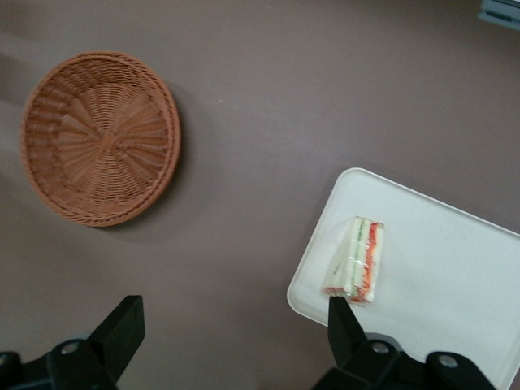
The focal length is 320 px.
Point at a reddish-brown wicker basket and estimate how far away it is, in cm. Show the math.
Location: (99, 138)
Edges: (100, 53), (100, 227)
Apparent size = 227 - 53 = 174 px
Actual size ~ 28.9 cm
Distance from the camera = focal length * actual size / apparent size = 320 * 28.9 / 174 = 53.1 cm
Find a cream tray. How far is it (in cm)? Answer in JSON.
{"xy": [455, 259], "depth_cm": 50.7}
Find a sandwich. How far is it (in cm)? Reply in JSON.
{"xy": [358, 259], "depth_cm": 46.0}
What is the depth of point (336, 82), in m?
0.530
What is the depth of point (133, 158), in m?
0.556
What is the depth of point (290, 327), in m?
0.540
